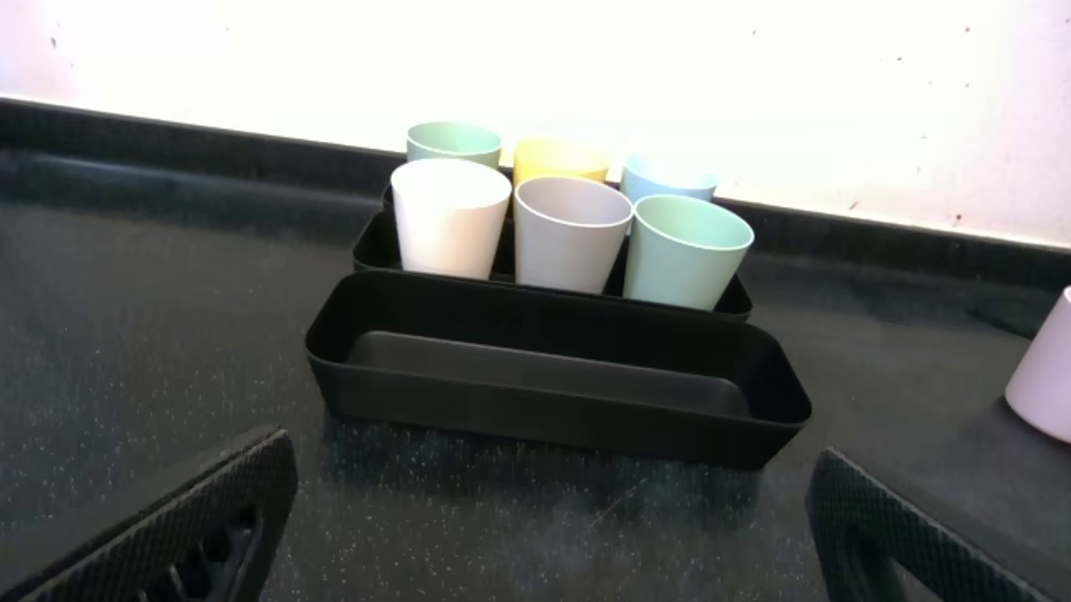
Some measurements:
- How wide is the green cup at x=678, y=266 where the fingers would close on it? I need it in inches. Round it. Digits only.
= 3
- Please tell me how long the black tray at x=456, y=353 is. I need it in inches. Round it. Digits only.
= 10
